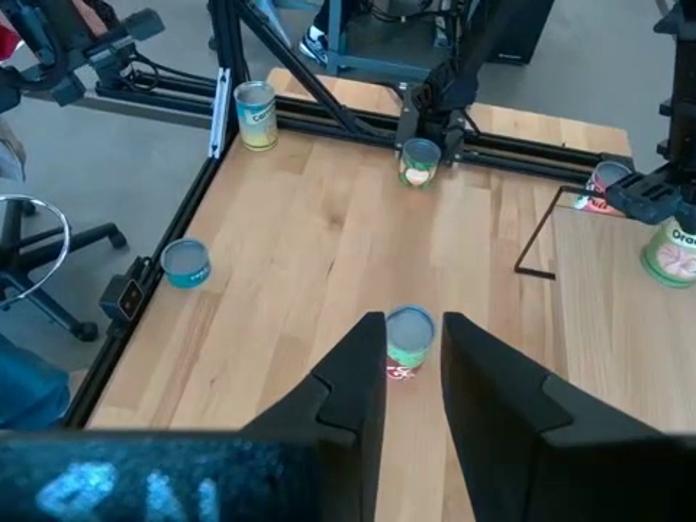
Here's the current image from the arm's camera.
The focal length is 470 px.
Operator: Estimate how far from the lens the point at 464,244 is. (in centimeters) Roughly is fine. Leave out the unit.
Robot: 75
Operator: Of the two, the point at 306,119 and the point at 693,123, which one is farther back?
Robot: point at 306,119
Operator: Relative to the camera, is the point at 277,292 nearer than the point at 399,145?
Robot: yes
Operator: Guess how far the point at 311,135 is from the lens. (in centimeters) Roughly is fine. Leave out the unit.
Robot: 88
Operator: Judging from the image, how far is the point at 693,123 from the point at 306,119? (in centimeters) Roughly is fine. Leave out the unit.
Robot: 64
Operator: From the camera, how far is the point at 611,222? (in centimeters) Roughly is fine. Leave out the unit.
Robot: 59
